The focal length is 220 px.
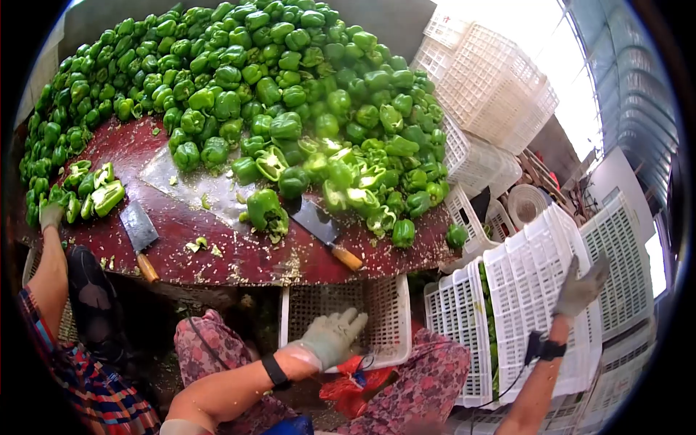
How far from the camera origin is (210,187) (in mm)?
536

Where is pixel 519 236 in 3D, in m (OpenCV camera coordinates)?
(0.481, 0.090, 0.475)

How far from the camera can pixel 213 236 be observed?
0.470 m

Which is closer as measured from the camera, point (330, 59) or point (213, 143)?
point (213, 143)

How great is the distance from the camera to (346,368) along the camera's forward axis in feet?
1.406

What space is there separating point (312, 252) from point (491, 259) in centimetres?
52.2

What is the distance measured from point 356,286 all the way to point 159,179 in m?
0.801

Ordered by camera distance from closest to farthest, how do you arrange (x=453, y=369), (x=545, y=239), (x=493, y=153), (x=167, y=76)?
(x=453, y=369), (x=545, y=239), (x=167, y=76), (x=493, y=153)

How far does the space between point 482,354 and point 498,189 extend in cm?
98.0

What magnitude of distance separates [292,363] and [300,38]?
0.894 meters

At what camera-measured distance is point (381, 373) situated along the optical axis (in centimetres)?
46.3

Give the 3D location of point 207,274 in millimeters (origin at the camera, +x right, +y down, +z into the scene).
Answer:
(-319, 162, 420)

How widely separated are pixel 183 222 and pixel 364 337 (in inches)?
28.41

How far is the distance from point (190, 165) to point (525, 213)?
1787 millimetres

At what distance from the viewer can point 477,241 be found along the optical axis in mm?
800

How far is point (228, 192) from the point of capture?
0.551 m

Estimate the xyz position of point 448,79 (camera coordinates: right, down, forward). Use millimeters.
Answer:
(501, -612, 886)

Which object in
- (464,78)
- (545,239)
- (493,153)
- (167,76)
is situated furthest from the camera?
(493,153)

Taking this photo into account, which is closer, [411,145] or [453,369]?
[453,369]

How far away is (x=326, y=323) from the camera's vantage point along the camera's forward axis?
34.0 centimetres

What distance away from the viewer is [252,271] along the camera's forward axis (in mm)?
470

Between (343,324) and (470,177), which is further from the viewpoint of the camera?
(470,177)

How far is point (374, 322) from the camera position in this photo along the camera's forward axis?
71.2cm
